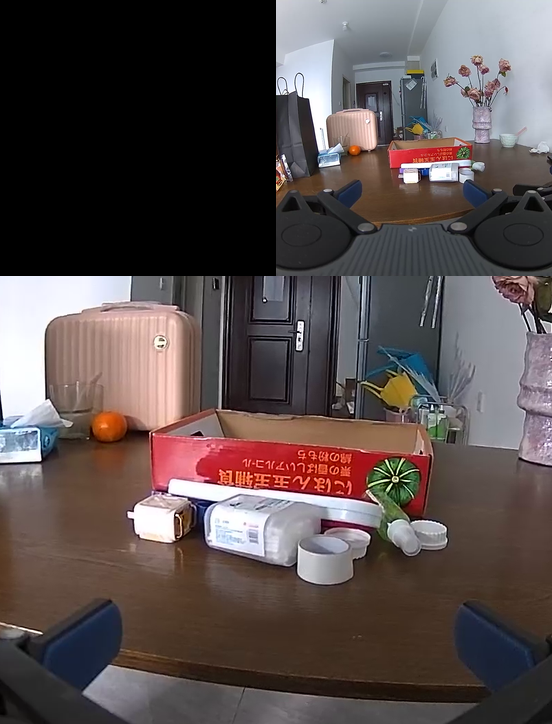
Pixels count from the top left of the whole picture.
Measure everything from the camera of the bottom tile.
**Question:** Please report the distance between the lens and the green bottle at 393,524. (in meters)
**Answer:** Roughly 0.459 meters

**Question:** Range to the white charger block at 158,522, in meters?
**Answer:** Roughly 0.456 meters

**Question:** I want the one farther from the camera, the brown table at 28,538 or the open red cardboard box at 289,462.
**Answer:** The open red cardboard box

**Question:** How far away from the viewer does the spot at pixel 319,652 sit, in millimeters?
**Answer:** Roughly 306 millimeters

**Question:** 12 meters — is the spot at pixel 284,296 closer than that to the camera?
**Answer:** Yes

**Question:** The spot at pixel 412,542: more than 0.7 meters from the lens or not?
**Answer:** No

